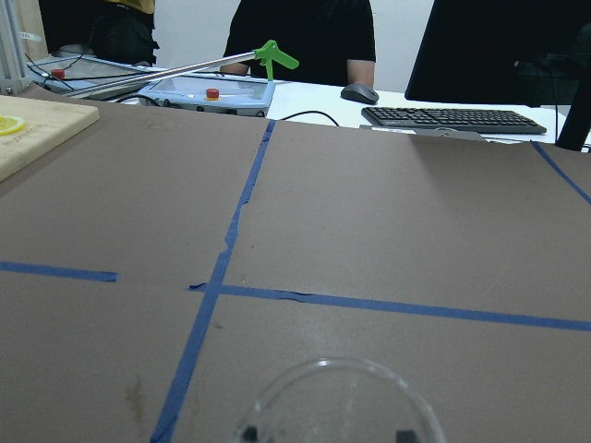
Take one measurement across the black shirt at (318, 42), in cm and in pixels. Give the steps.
Real size ≈ 49.0 cm
Opposite edges: (227, 42), (374, 42)
Size in pixels = 374 - 227 = 147 px
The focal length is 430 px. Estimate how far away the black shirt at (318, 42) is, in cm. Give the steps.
Distance from the camera = focal length · real size / size in pixels = 430 · 49.0 / 147 = 143.3 cm
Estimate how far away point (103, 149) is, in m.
0.508
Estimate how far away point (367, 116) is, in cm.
103.3
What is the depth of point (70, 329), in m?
0.269
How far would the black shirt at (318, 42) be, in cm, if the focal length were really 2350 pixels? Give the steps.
Distance from the camera = focal length · real size / size in pixels = 2350 · 49.0 / 147 = 783.3 cm
